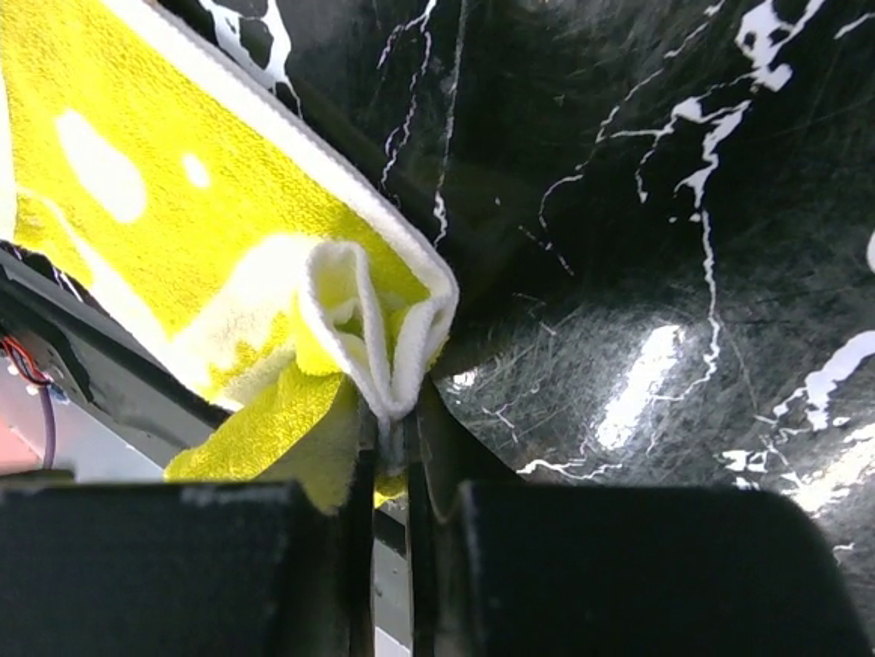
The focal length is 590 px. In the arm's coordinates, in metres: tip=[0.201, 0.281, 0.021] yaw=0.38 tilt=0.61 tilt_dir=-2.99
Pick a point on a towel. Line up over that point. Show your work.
Towel: pixel (127, 155)
Spot straight below the gripper: (420, 346)
Offset right in the picture ≈ -0.088 m
Offset up in the picture ≈ 0.036 m
Picture right, in the arm's axes = (cos(yaw), sin(yaw)) = (cos(0.38), sin(0.38)) = (0.929, 0.371)
Picture up, in the arm's axes = (-sin(yaw), cos(yaw)) = (-0.371, 0.929)
Move = offset right * picture right + offset up * picture up = -0.088 * (0.929, 0.371) + 0.036 * (-0.371, 0.929) = (-0.095, 0.001) m
Goal = tip + move = (0.201, 0.281) + (-0.095, 0.001) = (0.106, 0.282) m
Length of the move = sqrt((-0.095)^2 + 0.001^2) = 0.095 m
Already lined up (within 0.02 m)? 0.095 >= 0.02, so no
